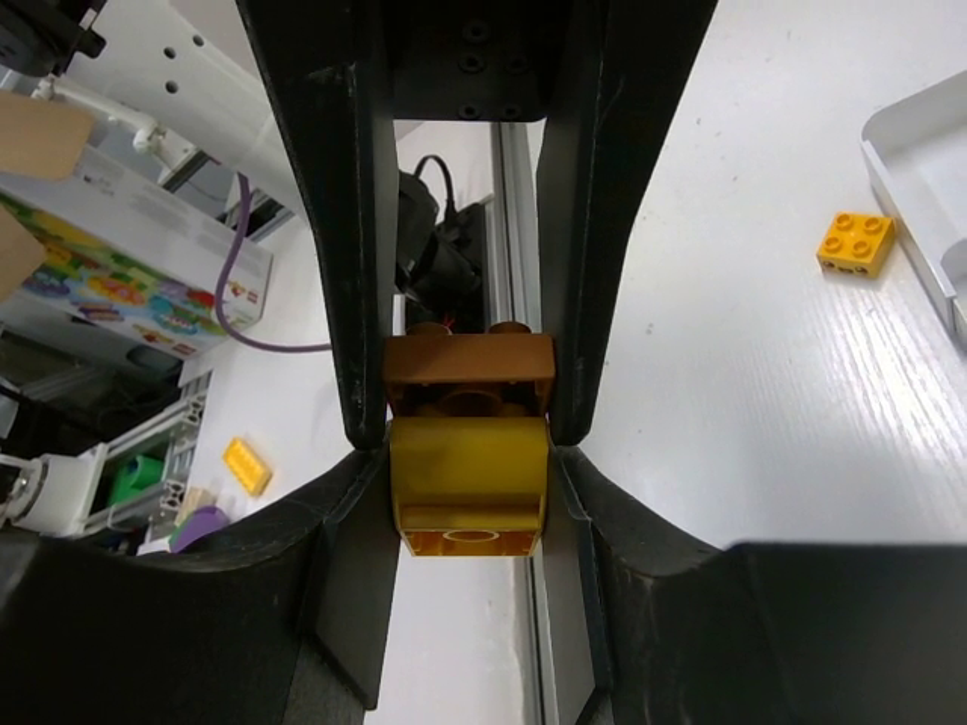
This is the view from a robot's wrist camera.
Moving the white tray at pixel (914, 139) which way, right or left, would make it more off-centre in the picture?
right
To get the yellow lego at pixel (857, 242) closer to the gripper, should someone slide it right or left in the camera image?
left
